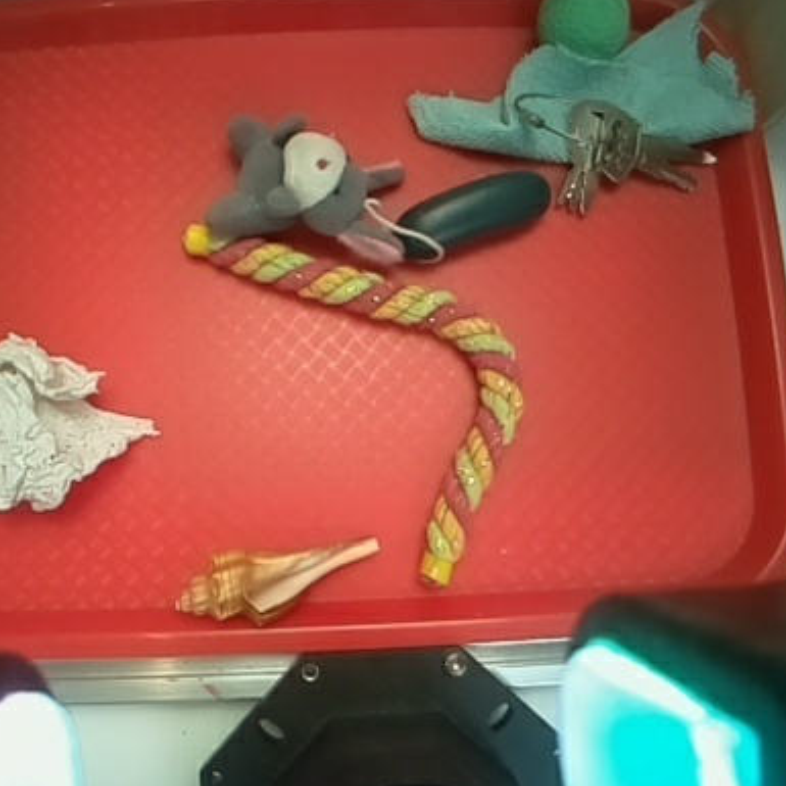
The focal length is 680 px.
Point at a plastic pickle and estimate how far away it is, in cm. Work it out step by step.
Location: (472, 209)
Opposite edges: (404, 240), (549, 185)
Apparent size = sqrt((549 - 404)^2 + (240 - 185)^2) = 155 px
Real size: about 7.2 cm
Distance from the camera = focal length * real size / apparent size = 680 * 7.2 / 155 = 31.6 cm
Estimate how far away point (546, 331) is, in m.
0.306
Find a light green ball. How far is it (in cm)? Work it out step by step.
Location: (584, 9)
Opposite edges: (542, 8), (631, 22)
Apparent size = sqrt((631 - 542)^2 + (22 - 8)^2) = 90 px
Real size: about 4.1 cm
Distance from the camera = focal length * real size / apparent size = 680 * 4.1 / 90 = 31.0 cm
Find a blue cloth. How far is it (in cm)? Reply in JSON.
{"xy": [605, 92], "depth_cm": 30.3}
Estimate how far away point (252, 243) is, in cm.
30.0
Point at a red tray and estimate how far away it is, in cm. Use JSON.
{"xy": [76, 186], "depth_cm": 31.0}
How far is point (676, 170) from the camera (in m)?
0.308
